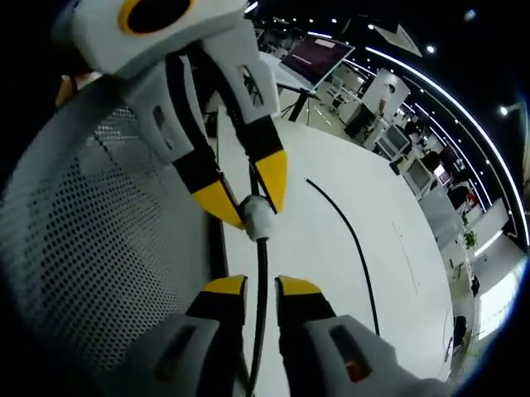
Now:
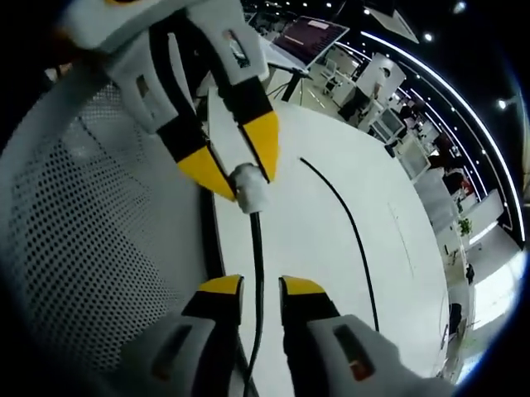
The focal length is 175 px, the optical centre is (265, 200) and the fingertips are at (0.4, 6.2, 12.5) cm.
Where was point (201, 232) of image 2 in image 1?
[209, 246]
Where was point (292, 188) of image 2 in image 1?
[298, 209]
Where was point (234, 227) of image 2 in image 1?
[240, 244]
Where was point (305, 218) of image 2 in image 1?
[310, 238]
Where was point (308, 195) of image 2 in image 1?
[313, 216]
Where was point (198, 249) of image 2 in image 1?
[205, 262]
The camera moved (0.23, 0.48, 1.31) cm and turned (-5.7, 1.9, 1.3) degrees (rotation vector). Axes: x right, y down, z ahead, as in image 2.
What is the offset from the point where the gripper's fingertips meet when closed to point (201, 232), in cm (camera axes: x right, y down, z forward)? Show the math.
Match in image 1: (209, 246)
Lens distortion: small
Corrected for the turn = (209, 246) rotated by (5.7, -1.9, -1.3) degrees = (205, 230)
Disparity in x = 205 - 201 = 4 px, too small to triangulate
Depth by eye ≈ 24.5 cm
Right of the camera ≈ -9.4 cm
Down from the camera ≈ 4.8 cm
From the fingertips = (right, down, depth) - fingertips = (-9.4, 4.8, 24.5) - (0.4, 6.2, 12.5) = (-9.8, -1.4, 12.0) cm
Is that point where the fingertips would close? no
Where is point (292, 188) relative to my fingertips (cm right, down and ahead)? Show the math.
Match in image 1: (298, 209)
Lens distortion: small
Corrected for the turn = (298, 209) rotated by (5.7, -1.9, -1.3) degrees = (292, 191)
Disparity in y = 191 - 188 = 3 px, too small to triangulate
Depth by eye ≈ 35.3 cm
Right of the camera ≈ 5.6 cm
Down from the camera ≈ -2.4 cm
From the fingertips = (right, down, depth) - fingertips = (5.6, -2.4, 35.3) - (0.4, 6.2, 12.5) = (5.2, -8.6, 22.8) cm
Is that point where the fingertips would close? no
